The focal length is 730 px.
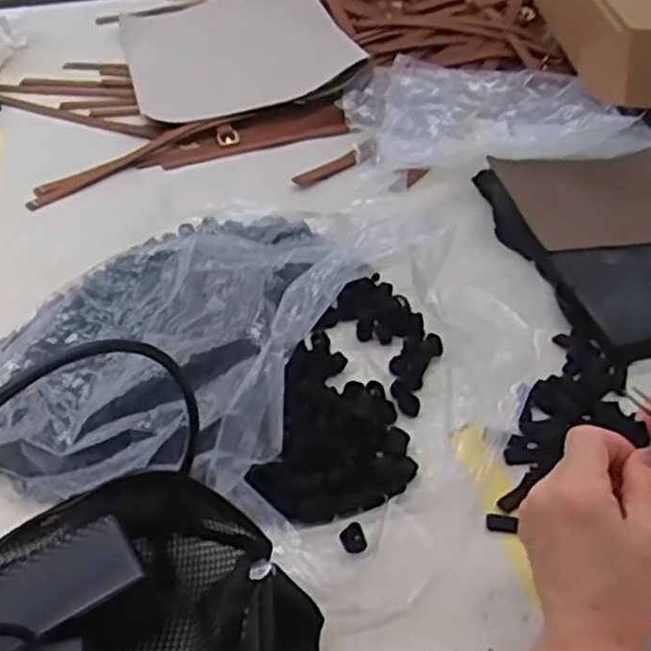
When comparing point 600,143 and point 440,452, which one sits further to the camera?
point 600,143

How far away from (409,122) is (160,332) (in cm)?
48.1

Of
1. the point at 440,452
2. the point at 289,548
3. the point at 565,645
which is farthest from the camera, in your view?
the point at 440,452

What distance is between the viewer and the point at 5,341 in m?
0.571

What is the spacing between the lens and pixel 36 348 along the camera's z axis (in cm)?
52.0

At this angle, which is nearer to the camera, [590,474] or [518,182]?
[590,474]

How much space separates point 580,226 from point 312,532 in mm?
481

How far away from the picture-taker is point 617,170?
0.727 m

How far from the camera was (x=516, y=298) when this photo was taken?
1.920 feet

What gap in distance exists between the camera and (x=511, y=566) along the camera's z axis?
43.8cm

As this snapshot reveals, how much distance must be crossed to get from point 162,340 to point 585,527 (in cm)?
28.0

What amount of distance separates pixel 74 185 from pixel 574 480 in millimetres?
618

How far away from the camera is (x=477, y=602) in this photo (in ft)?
1.380

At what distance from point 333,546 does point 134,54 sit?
96.8cm

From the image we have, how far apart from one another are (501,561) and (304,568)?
118 millimetres

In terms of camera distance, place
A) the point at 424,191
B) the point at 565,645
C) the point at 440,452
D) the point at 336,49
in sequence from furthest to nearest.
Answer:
the point at 336,49, the point at 424,191, the point at 440,452, the point at 565,645

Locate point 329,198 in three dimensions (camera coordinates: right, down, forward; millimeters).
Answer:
(4, -132, 759)

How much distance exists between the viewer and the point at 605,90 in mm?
1045

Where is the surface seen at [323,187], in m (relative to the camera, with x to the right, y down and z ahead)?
(-0.002, -0.146, 0.766)

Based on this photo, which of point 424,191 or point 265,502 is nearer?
point 265,502

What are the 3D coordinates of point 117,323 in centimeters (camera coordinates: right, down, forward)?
(-15.4, -0.1, 53.9)

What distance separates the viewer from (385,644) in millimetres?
404

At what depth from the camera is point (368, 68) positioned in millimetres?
887
